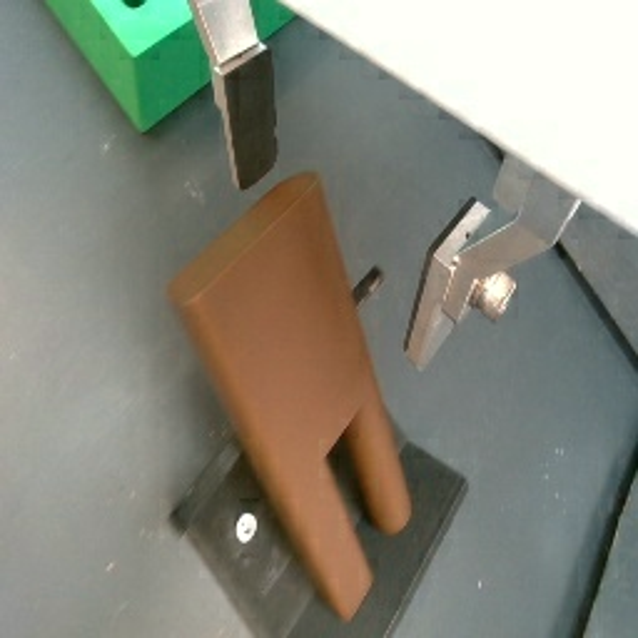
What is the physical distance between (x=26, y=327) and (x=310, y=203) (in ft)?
0.533

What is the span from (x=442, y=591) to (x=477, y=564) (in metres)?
0.029

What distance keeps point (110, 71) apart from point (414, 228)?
0.702ft

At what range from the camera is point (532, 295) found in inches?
12.45

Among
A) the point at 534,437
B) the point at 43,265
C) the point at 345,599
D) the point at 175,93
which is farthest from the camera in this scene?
the point at 534,437

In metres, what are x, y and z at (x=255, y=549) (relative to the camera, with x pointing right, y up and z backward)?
(-0.029, -0.090, -0.202)

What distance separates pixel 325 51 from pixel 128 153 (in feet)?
0.536

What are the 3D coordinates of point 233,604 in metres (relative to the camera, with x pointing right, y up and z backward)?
(-0.040, -0.109, -0.196)

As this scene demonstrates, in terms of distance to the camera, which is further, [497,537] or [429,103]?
[429,103]

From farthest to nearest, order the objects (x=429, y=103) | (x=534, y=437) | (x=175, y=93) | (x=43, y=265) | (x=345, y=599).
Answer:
1. (x=429, y=103)
2. (x=534, y=437)
3. (x=175, y=93)
4. (x=43, y=265)
5. (x=345, y=599)

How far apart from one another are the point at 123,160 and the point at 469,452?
0.264m

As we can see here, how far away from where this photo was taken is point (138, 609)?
0.610 ft

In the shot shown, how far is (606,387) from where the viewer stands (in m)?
0.319

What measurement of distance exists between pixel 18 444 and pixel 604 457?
1.279ft

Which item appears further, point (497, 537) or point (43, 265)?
point (497, 537)

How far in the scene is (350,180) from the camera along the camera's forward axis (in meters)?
0.284

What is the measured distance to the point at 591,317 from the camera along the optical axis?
332mm

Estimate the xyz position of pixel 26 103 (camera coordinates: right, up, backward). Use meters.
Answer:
(-0.166, 0.094, -0.223)

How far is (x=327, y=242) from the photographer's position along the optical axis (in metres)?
0.143

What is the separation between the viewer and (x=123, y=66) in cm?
21.0

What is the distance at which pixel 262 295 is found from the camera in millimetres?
129

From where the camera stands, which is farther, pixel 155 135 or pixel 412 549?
pixel 155 135

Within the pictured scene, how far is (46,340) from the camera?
0.200 metres
